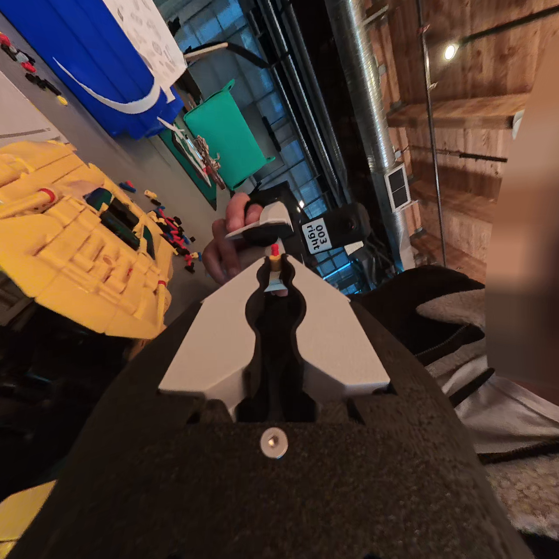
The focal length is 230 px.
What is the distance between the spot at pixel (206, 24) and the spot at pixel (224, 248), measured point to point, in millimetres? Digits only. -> 7111
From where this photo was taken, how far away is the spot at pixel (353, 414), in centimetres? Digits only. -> 6.0
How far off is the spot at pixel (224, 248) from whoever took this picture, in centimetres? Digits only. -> 24.0
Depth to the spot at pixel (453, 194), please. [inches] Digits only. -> 141.8
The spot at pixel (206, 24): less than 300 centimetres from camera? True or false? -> false
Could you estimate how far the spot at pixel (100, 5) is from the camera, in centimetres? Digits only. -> 26.2
